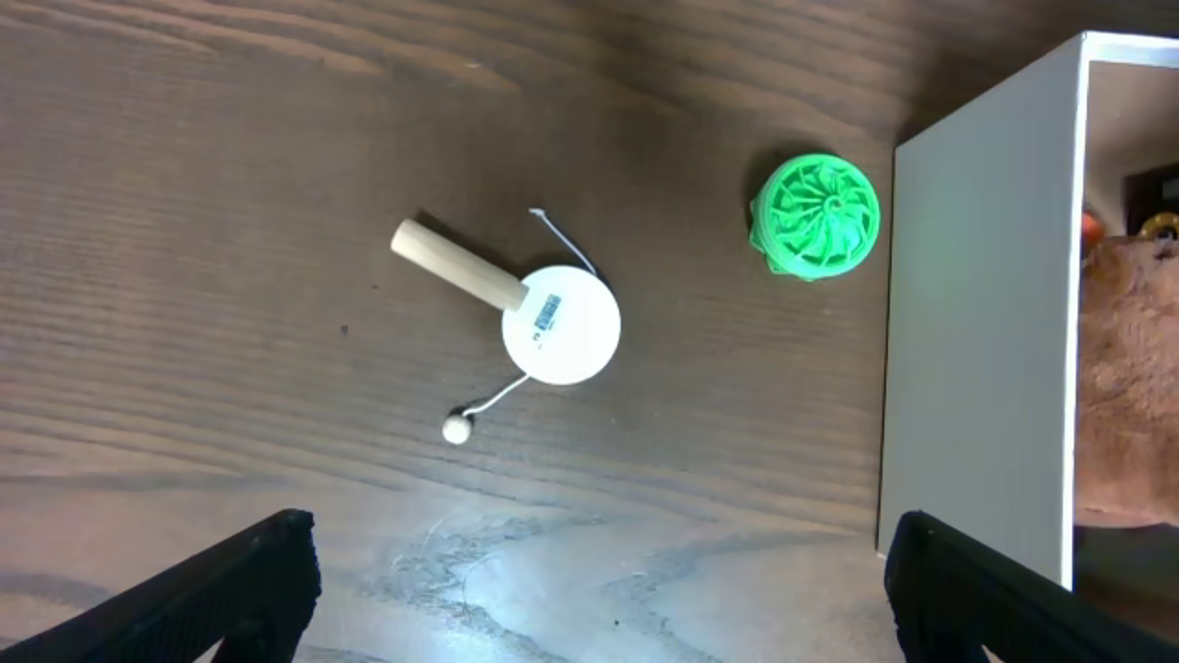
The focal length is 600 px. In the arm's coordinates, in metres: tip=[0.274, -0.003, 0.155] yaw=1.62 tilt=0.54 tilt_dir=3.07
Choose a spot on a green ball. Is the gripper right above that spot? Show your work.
Green ball: pixel (820, 214)
Going straight down, the gripper lands at: (562, 438)
Gap right in the picture: about 0.104 m
Gap up in the picture: about 0.094 m
Picture right, in the arm's axes = (cos(yaw), sin(yaw)) = (cos(1.62), sin(1.62)) = (-0.049, 0.999)
Picture up, in the arm's axes = (-sin(yaw), cos(yaw)) = (-0.999, -0.049)
Move = gap right * picture right + gap up * picture up = 0.104 * (-0.049, 0.999) + 0.094 * (-0.999, -0.049) = (-0.099, 0.099) m
New position = tip + move = (0.274, -0.003) + (-0.099, 0.099) = (0.175, 0.096) m
Distance to move = sqrt((-0.099)^2 + 0.099^2) = 0.140 m
Lined up (within 0.02 m)? 0.140 >= 0.02, so no
